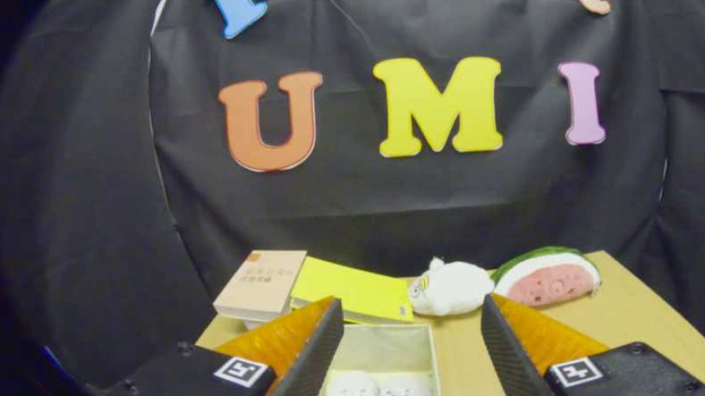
**Along the viewing direction, how far away is the white stuffed toy at (452, 286)?**
46.9cm

**Answer this for the image: the tan book at (262, 283) closer to the camera than the open-topped storage box at (381, 346)? Reply YES or NO.**
NO

**Which has the larger distance to the camera, the table at (640, 315) or the spot at pixel (221, 210)?**
The spot at pixel (221, 210)

**Camera-wise, the spot at pixel (369, 131) or the yellow book at (353, 288), which is closer?**
The yellow book at (353, 288)

**what is distance between the tan book at (262, 283) and the white stuffed toy at (452, 286)**
36.7cm

**What's the camera's distance to the spot at pixel (336, 195)?**
74.6cm

**What's the distance to the spot at pixel (327, 206) from the camera position?**
75.8cm

**Need depth of the spot at pixel (236, 21) from the camera.**
63.7cm

